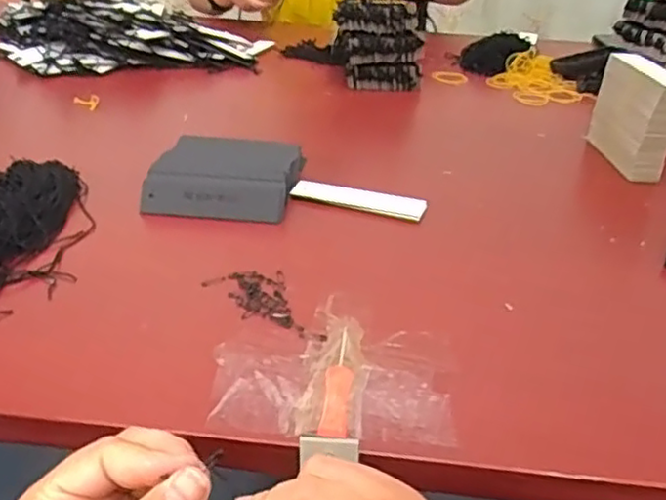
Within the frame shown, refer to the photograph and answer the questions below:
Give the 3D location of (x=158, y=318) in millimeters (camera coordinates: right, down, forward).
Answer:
(-123, 48, 461)

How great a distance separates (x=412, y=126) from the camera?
0.913 m

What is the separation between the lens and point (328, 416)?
382 millimetres

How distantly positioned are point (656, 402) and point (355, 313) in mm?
203

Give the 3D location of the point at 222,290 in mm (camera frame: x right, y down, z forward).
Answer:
(-84, 31, 494)

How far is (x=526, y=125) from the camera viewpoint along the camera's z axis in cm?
86.9

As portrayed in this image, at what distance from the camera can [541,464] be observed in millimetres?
368

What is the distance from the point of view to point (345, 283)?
0.509 meters

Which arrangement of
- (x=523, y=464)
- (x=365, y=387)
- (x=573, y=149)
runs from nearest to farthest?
(x=523, y=464) → (x=365, y=387) → (x=573, y=149)

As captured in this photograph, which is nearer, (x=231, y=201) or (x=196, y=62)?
(x=231, y=201)

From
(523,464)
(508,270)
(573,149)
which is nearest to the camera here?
(523,464)

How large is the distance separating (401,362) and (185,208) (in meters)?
0.263

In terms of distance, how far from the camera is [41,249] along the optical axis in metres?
0.529

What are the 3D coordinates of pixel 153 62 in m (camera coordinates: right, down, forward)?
(-0.269, -0.283, 0.984)

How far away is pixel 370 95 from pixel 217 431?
667 mm

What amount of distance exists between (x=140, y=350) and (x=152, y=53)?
26.56 inches

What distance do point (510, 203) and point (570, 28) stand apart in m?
1.405

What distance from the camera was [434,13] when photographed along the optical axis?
76.24 inches

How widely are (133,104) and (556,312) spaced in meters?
0.713

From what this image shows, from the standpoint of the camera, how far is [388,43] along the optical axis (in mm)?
905

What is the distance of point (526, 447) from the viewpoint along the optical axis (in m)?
0.377

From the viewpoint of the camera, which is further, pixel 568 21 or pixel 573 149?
pixel 568 21

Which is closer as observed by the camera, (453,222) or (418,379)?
(418,379)
